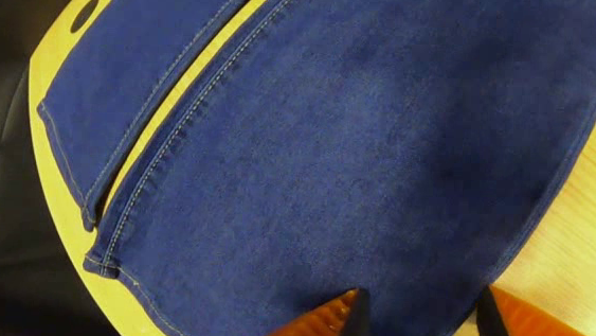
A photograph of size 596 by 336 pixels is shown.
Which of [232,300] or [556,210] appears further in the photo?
[232,300]

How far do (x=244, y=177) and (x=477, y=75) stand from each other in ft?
0.34

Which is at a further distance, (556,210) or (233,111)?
(233,111)

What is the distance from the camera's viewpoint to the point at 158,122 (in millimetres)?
176

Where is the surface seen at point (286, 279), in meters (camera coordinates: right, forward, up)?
(-0.007, 0.129, -0.049)

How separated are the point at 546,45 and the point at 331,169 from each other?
0.335 feet

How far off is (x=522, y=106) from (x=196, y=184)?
0.14 metres

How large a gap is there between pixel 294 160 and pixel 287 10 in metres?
0.08

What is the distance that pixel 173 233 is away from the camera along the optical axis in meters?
0.15

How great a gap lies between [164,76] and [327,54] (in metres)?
0.10

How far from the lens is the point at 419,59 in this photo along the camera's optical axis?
11.7cm

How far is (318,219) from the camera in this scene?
0.412ft

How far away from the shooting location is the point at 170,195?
0.505ft

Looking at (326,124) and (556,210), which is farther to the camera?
(326,124)

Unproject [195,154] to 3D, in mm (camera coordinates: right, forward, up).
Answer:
(-48, 151, 7)

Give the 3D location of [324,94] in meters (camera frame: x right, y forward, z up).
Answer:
(0.009, 0.130, 0.032)

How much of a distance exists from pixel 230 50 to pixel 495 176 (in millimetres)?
134

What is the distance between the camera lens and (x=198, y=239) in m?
0.14

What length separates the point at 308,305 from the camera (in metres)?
0.12

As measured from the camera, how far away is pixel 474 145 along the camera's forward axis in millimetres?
106

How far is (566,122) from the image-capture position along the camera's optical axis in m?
0.09
